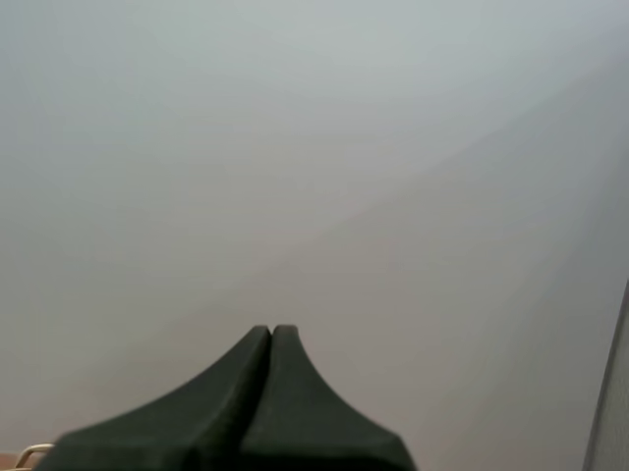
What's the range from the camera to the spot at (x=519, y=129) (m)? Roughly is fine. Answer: Approximately 0.44 metres.
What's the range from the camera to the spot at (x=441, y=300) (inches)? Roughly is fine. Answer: The camera is 19 inches from the spot at (x=441, y=300).
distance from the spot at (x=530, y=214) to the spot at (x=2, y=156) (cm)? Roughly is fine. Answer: Somewhere around 63 centimetres.
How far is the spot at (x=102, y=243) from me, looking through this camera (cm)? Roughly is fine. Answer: 46 centimetres from the camera.
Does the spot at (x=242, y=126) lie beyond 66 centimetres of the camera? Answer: No.
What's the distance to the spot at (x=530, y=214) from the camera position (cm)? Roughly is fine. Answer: The depth is 46 centimetres.
